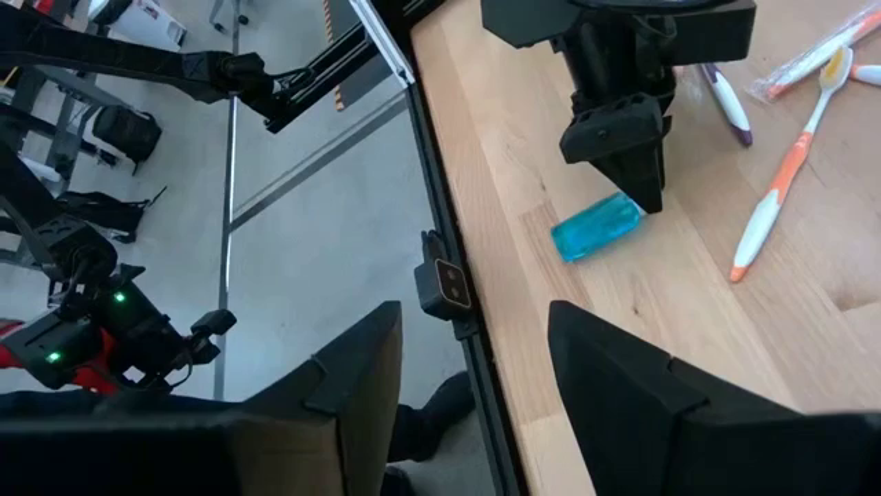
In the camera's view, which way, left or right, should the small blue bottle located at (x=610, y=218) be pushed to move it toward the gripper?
Left.

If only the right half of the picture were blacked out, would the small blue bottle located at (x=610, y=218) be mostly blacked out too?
Yes.

